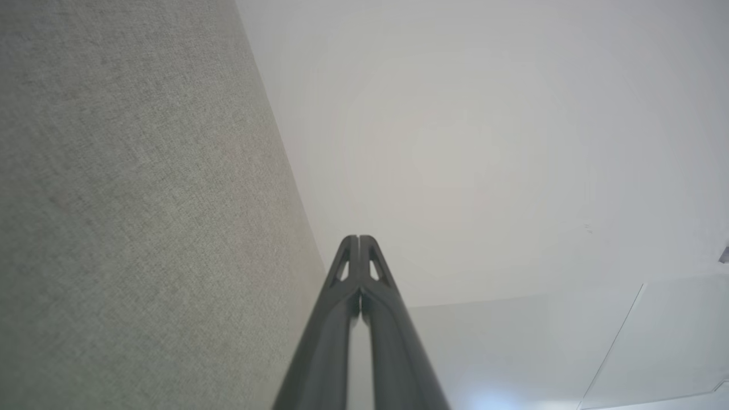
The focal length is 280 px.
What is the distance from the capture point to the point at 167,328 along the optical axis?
0.534 feet

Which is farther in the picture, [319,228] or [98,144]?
[319,228]

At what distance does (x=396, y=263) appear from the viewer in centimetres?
76.0

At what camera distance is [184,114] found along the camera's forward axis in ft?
0.663

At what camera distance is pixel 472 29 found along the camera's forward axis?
45.8 cm

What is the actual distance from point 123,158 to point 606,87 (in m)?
0.679

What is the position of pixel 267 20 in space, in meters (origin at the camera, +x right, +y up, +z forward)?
(-0.170, 0.338, 0.473)

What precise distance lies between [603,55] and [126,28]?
640mm

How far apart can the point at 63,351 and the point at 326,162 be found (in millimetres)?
540

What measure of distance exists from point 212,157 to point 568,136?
2.007ft

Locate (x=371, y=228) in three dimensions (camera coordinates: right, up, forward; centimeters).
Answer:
(1.6, -3.2, 70.7)

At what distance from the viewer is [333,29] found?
1.569 feet

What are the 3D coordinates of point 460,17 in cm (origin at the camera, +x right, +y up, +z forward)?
(15.7, 32.7, 45.1)

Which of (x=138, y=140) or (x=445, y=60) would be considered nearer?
(x=138, y=140)

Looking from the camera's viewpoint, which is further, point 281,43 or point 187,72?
point 281,43

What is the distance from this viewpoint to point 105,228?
13.6cm

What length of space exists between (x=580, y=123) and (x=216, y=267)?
25.16 inches

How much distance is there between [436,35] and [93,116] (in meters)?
0.496

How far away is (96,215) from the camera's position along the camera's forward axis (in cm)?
13.2

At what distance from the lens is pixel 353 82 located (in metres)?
0.523

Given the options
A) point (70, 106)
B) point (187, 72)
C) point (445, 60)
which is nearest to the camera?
point (70, 106)

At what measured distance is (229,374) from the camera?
209 millimetres

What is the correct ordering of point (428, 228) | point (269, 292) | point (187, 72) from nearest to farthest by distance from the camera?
point (187, 72), point (269, 292), point (428, 228)
